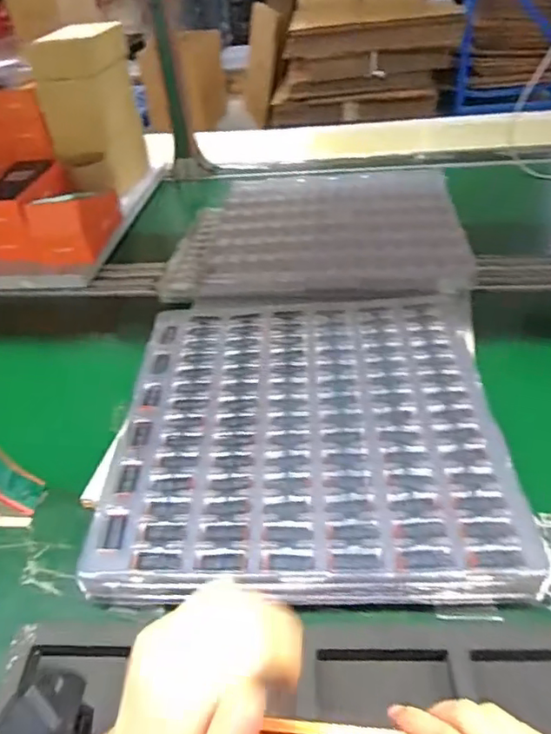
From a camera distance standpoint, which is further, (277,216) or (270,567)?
(277,216)

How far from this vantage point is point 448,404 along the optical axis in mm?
607

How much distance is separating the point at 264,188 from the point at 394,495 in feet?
2.462

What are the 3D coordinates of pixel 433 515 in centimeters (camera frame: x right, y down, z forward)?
(14.0, 13.3, 51.0)

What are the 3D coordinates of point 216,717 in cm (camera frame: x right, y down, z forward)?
(-2.5, 14.8, 23.7)

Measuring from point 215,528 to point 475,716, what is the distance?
247 millimetres

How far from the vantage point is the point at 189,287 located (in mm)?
880

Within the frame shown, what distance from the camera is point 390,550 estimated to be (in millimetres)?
478

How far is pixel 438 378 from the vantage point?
2.108ft

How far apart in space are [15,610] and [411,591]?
35.7 cm

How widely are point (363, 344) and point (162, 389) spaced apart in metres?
0.248

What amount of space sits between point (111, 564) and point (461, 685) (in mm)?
294

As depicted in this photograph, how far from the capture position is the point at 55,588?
0.535 meters

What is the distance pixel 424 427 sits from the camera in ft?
1.902

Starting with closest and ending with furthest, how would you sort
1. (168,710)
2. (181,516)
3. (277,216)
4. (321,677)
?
1. (168,710)
2. (321,677)
3. (181,516)
4. (277,216)

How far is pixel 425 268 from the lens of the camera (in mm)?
803

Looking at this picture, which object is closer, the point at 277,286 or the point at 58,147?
the point at 277,286

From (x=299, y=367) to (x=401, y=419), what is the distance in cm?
13.9

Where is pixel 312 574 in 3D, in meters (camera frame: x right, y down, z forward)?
(0.030, 0.172, 0.469)

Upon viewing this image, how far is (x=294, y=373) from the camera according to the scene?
66.5 centimetres

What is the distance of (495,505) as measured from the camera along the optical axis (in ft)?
1.632

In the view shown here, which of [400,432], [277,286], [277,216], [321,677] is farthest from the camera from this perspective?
[277,216]
